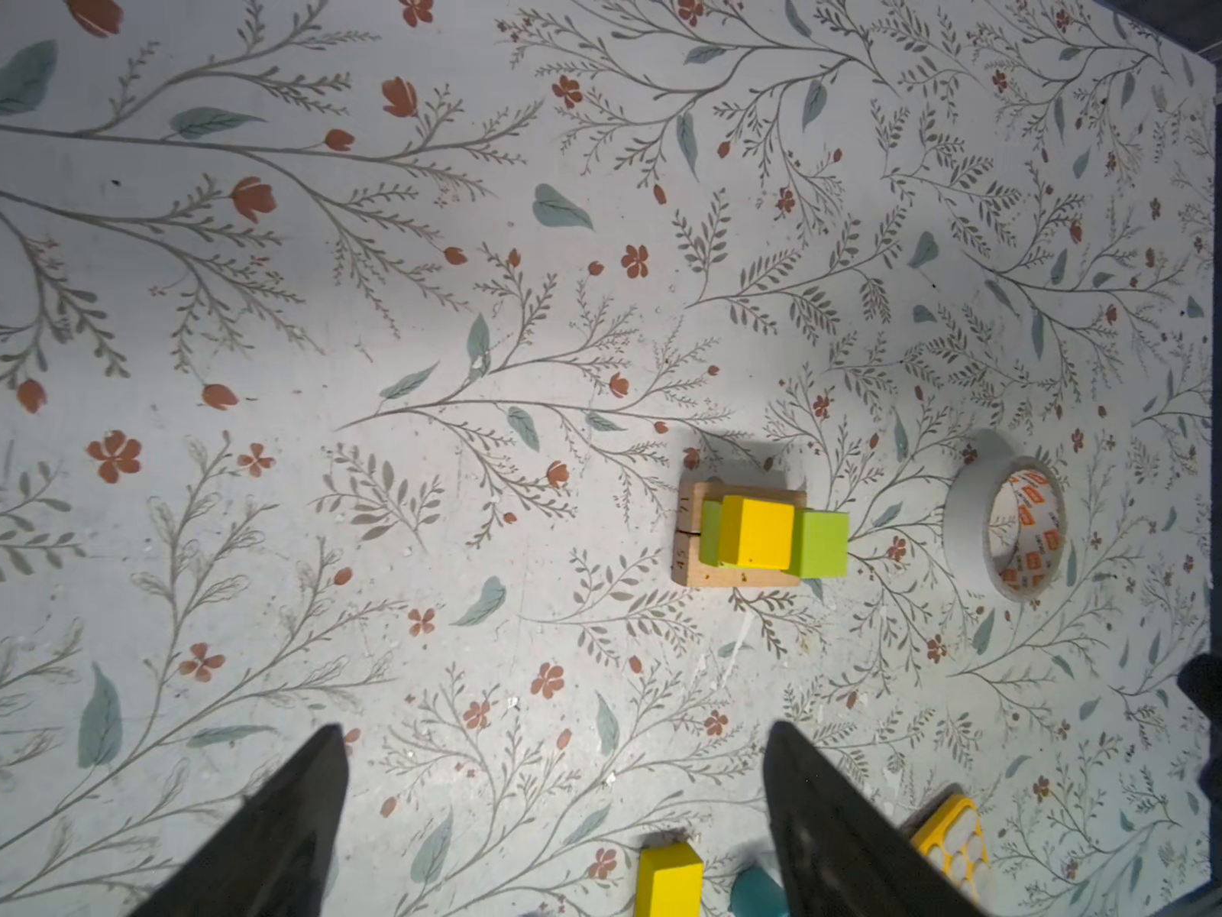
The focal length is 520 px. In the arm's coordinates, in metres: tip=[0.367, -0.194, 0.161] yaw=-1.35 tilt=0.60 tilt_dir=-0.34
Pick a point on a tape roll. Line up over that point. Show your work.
Tape roll: pixel (1024, 536)
Going straight down, the gripper lands at: (436, 592)
Offset right in the image ≈ 0.419 m
Offset up in the image ≈ 0.004 m
Image right, in the arm's axes = (cos(yaw), sin(yaw)) = (cos(-1.35), sin(-1.35)) = (0.219, -0.976)
Image up, in the arm's axes = (-sin(yaw), cos(yaw)) = (0.976, 0.219)
Move = offset right × image right + offset up × image up = 0.419 × (0.219, -0.976) + 0.004 × (0.976, 0.219) = (0.096, -0.408) m
Goal = tip + move = (0.367, -0.194) + (0.096, -0.408) = (0.463, -0.602) m
Distance to move = √(0.096² + (-0.408)²) = 0.419 m
Lined up before moving (within 0.02 m)? 0.419 ≥ 0.02, so no
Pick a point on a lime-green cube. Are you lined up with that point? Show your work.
Lime-green cube: pixel (821, 529)
Going straight down, the gripper lands at: (436, 592)
Offset right in the image ≈ 0.178 m
Offset up in the image ≈ 0.023 m
Image right, in the arm's axes = (cos(yaw), sin(yaw)) = (cos(-1.35), sin(-1.35)) = (0.219, -0.976)
Image up, in the arm's axes = (-sin(yaw), cos(yaw)) = (0.976, 0.219)
Move = offset right × image right + offset up × image up = 0.178 × (0.219, -0.976) + 0.023 × (0.976, 0.219) = (0.061, -0.169) m
Goal = tip + move = (0.367, -0.194) + (0.061, -0.169) = (0.428, -0.363) m
Distance to move = √(0.061² + (-0.169)²) = 0.180 m
Lined up (within 0.02 m)? 0.180 ≥ 0.02, so no
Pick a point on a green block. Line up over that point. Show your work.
Green block: pixel (709, 542)
Going straight down, the gripper lands at: (436, 592)
Offset right in the image ≈ 0.130 m
Offset up in the image ≈ 0.017 m
Image right, in the arm's axes = (cos(yaw), sin(yaw)) = (cos(-1.35), sin(-1.35)) = (0.219, -0.976)
Image up, in the arm's axes = (-sin(yaw), cos(yaw)) = (0.976, 0.219)
Move = offset right × image right + offset up × image up = 0.130 × (0.219, -0.976) + 0.017 × (0.976, 0.219) = (0.045, -0.123) m
Goal = tip + move = (0.367, -0.194) + (0.045, -0.123) = (0.412, -0.317) m
Distance to move = √(0.045² + (-0.123)²) = 0.131 m
Lined up before moving (within 0.02 m)? 0.131 ≥ 0.02, so no
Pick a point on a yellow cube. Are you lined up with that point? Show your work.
Yellow cube: pixel (668, 870)
Going straight down, the gripper lands at: (436, 592)
Offset right in the image ≈ 0.114 m
Offset up in the image ≈ -0.137 m
Image right, in the arm's axes = (cos(yaw), sin(yaw)) = (cos(-1.35), sin(-1.35)) = (0.219, -0.976)
Image up, in the arm's axes = (-sin(yaw), cos(yaw)) = (0.976, 0.219)
Move = offset right × image right + offset up × image up = 0.114 × (0.219, -0.976) + (-0.137) × (0.976, 0.219) = (-0.109, -0.141) m
Goal = tip + move = (0.367, -0.194) + (-0.109, -0.141) = (0.258, -0.335) m
Distance to move = √((-0.109)² + (-0.141)²) = 0.178 m
Lined up (within 0.02 m)? 0.178 ≥ 0.02, so no
